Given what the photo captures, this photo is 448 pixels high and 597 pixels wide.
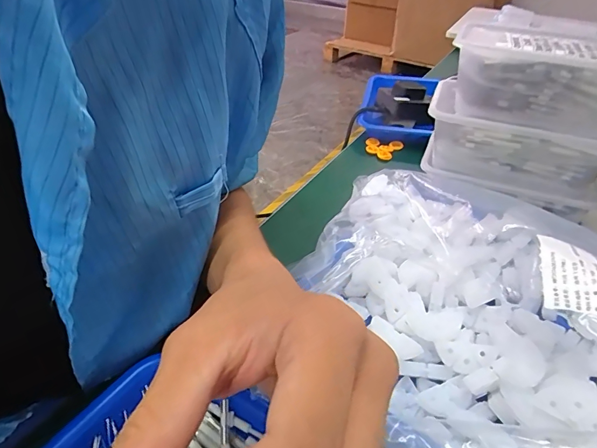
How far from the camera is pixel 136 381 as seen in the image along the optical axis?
0.814 ft

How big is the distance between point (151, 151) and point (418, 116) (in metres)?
0.480

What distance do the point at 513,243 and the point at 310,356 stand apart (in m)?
0.289

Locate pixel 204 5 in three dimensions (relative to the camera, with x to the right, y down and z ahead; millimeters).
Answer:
(-47, -109, 199)

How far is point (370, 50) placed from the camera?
103.78 inches

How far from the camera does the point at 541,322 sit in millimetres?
294

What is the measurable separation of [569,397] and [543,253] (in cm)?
8.1

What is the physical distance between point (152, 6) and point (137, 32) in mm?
14

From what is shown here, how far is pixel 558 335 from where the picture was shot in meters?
0.290

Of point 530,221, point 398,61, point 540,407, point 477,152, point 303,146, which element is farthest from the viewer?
point 398,61

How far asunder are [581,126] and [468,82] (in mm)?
98

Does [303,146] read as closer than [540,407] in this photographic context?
No

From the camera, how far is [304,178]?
169.8 centimetres

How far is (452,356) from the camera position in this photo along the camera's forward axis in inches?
10.44

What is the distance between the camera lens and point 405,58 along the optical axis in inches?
98.36

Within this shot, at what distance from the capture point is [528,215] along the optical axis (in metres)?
0.328

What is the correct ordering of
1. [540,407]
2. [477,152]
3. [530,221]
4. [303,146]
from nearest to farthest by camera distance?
[540,407] < [530,221] < [477,152] < [303,146]

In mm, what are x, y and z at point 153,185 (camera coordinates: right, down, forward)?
(-75, -20, 209)

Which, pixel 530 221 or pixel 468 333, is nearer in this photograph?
pixel 468 333

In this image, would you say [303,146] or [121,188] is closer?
[121,188]

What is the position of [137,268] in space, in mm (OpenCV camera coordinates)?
(-88, 24, 221)

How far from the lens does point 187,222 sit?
0.774ft

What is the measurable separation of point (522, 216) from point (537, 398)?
6.34 inches
